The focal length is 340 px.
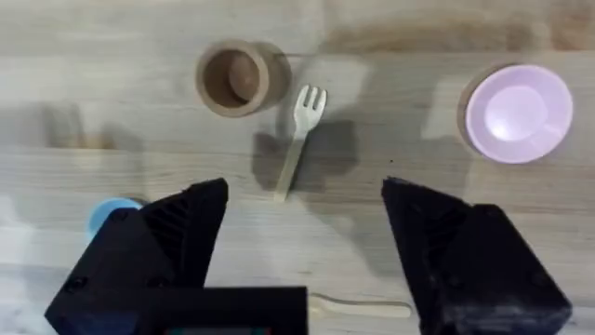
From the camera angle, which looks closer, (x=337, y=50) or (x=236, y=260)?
(x=337, y=50)

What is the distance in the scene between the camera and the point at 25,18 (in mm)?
332

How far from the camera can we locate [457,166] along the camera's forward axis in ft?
0.984

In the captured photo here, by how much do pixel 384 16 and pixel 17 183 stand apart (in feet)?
1.363

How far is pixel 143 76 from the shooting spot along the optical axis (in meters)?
0.326

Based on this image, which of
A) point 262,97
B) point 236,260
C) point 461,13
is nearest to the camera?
point 262,97

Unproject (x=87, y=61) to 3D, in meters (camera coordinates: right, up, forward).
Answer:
(-0.208, 0.098, 0.331)

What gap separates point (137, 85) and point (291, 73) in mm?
152

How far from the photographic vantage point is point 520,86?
27.5 centimetres

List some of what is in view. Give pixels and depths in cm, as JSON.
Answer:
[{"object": "wooden fork", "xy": [299, 140], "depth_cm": 31.4}]

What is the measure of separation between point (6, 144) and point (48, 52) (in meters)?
0.115

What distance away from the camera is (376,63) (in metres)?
0.293

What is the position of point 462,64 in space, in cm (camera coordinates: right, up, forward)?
(13.4, 8.2, 28.3)

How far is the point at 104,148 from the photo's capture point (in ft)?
1.136

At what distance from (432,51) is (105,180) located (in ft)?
1.116

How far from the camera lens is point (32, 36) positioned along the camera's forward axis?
1.097ft

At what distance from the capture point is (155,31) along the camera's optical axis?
0.315 meters

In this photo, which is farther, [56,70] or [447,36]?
[56,70]
